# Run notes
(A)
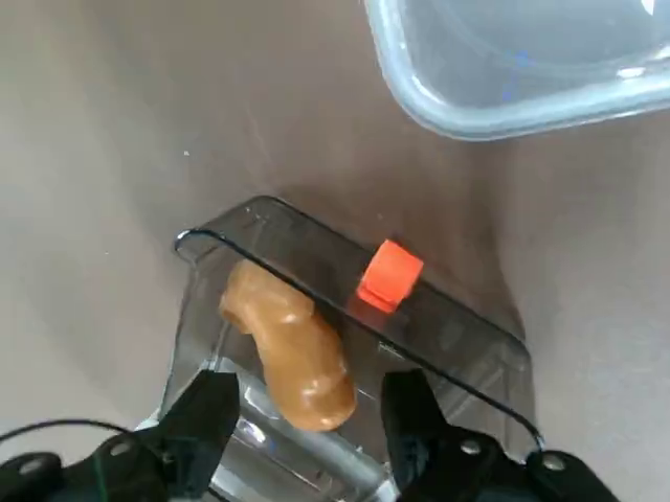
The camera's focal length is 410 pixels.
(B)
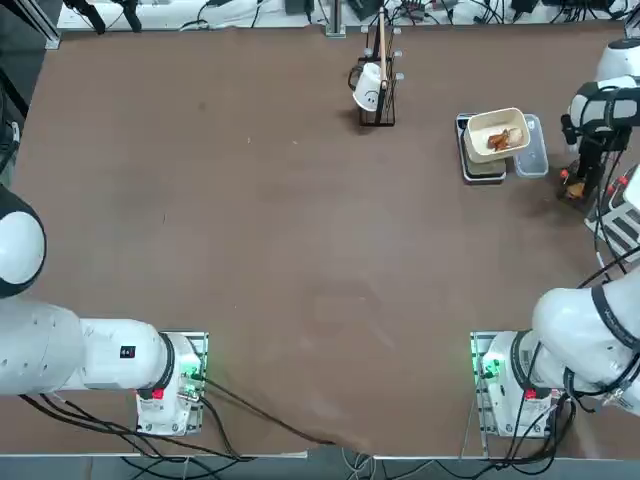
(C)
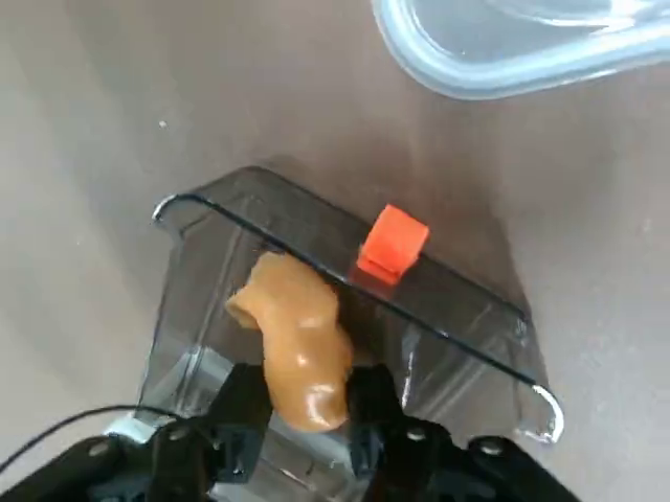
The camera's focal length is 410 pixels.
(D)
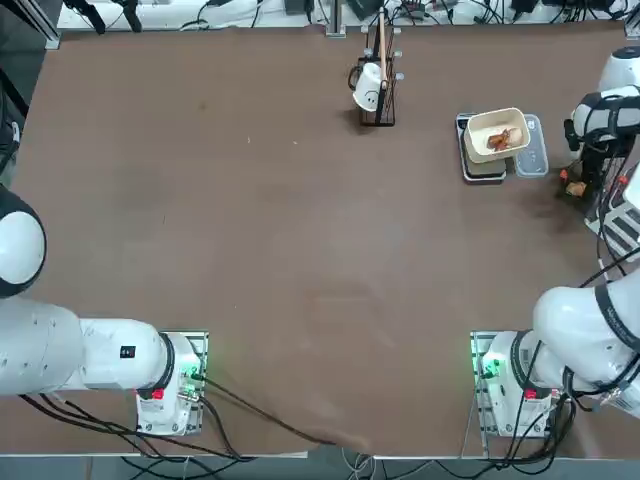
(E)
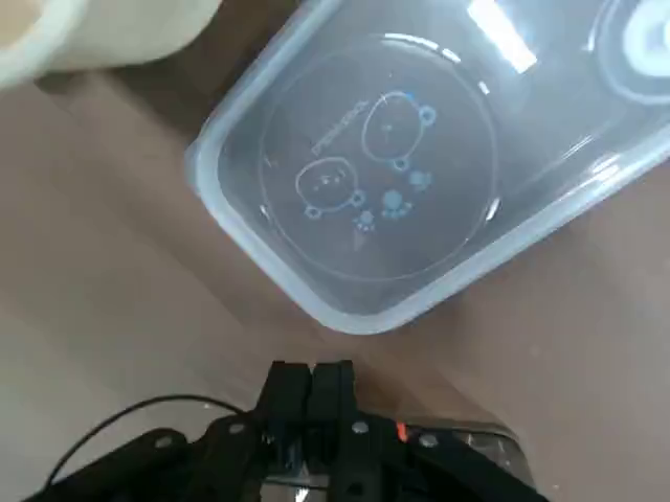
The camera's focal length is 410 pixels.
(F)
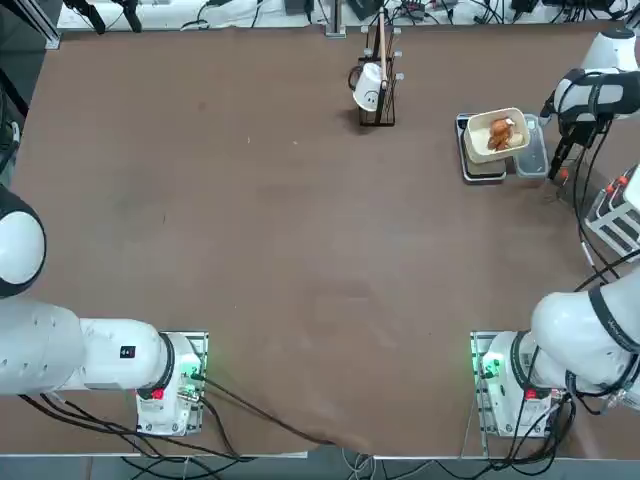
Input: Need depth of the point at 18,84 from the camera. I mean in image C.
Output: Looks like 0.175 metres.
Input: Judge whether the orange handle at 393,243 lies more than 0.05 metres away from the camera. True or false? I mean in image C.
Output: true
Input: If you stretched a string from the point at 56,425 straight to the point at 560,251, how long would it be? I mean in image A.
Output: 0.435 metres or so.
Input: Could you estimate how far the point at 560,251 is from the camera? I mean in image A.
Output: Its depth is about 0.132 metres.
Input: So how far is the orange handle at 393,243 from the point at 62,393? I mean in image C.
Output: Somewhere around 0.297 metres.
